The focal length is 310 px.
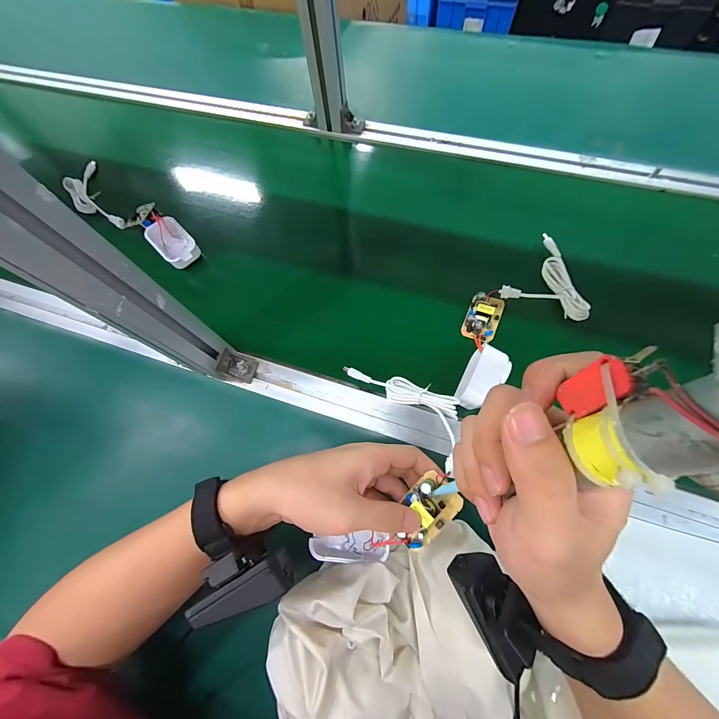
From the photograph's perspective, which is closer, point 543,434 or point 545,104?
point 543,434

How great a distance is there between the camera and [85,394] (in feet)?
1.402

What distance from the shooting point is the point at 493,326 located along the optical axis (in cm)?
37.0

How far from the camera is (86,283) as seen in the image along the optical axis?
0.197 m

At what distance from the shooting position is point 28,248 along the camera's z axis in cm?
16.7

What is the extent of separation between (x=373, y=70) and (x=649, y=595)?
89.4 centimetres

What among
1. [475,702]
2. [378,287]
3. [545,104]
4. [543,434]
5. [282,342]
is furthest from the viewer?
[545,104]

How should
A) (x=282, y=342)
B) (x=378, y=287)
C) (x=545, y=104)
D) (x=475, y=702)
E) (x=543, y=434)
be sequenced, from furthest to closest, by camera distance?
(x=545, y=104)
(x=378, y=287)
(x=282, y=342)
(x=475, y=702)
(x=543, y=434)

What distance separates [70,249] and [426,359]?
45.3cm

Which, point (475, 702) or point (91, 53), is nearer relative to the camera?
point (475, 702)

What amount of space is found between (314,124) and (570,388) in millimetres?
594

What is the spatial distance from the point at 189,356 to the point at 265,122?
0.460 metres

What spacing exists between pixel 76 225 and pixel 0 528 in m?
0.423

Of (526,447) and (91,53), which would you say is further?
(91,53)

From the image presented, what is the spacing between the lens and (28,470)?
38.5 centimetres

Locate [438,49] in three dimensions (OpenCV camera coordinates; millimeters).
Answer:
(157, -618, 611)

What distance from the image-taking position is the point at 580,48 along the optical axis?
548 mm

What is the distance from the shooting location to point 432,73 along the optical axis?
0.618 meters

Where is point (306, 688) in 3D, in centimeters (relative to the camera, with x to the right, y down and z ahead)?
(-3.9, 24.3, 22.6)

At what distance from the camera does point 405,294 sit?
0.518m

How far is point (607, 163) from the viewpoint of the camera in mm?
456

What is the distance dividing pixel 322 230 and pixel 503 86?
49.3 centimetres

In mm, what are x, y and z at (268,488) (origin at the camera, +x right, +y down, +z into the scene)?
(-66, 94, 224)
